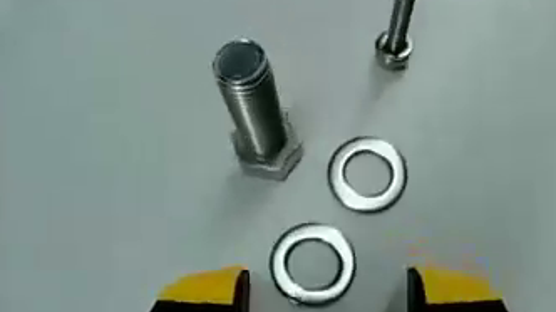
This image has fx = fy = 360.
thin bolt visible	1
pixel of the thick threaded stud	(252, 109)
